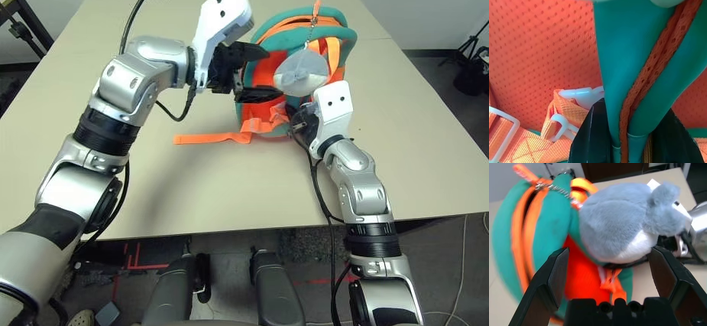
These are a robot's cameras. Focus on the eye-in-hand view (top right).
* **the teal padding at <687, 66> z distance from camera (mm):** 70
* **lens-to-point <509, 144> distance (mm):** 139
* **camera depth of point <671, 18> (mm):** 65
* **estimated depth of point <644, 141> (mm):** 93
